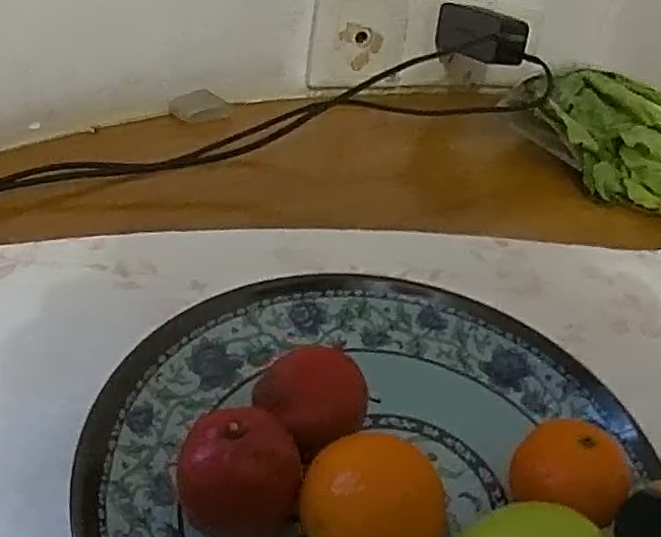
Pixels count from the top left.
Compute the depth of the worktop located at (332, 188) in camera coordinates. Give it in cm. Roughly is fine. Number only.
35
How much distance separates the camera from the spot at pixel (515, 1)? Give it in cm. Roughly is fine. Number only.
55
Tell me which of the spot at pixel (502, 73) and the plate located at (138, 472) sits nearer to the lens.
plate located at (138, 472)
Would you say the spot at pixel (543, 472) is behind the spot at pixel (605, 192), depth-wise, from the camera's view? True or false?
false
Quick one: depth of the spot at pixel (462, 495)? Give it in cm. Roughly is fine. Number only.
17
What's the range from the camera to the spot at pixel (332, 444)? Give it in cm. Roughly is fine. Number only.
14
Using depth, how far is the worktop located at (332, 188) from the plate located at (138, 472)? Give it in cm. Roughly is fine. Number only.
23
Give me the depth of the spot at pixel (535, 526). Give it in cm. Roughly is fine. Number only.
12
